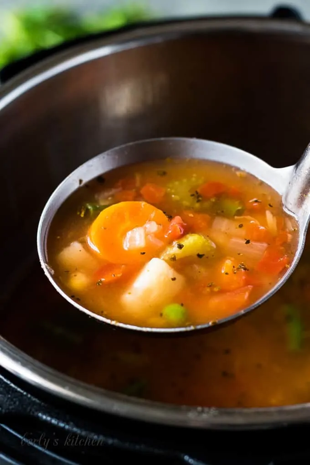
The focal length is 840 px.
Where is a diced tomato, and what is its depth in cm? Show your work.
Position in the image: (229, 302)
Opposite edges: (208, 310), (252, 288)
Apparent span = sqrt((252 - 208)**2 + (310 - 288)**2) = 49 px
Real span ~ 1.7 cm
Distance from the camera = focal length * real span / apparent span = 840 * 1.7 / 49 = 29.1 cm
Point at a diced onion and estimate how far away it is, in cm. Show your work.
Position in the image: (246, 248)
Opposite edges: (227, 245), (264, 251)
Apparent span = sqrt((264 - 227)**2 + (251 - 245)**2) = 37 px
Real span ~ 1.3 cm
Distance from the camera = focal length * real span / apparent span = 840 * 1.3 / 37 = 29.5 cm
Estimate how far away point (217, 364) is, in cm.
33.3
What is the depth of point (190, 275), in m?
0.288
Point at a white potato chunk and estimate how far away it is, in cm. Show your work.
Position in the image: (152, 288)
Opposite edges: (126, 310), (173, 270)
Apparent span = sqrt((173 - 126)**2 + (310 - 270)**2) = 62 px
Real span ~ 2.1 cm
Distance from the camera = focal length * real span / apparent span = 840 * 2.1 / 62 = 28.5 cm
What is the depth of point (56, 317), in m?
0.356
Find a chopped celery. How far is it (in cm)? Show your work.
Position in the image: (189, 247)
Opposite edges: (162, 254), (212, 242)
Apparent span = sqrt((212 - 162)**2 + (254 - 242)**2) = 51 px
Real span ~ 1.8 cm
Distance from the camera = focal length * real span / apparent span = 840 * 1.8 / 51 = 29.6 cm
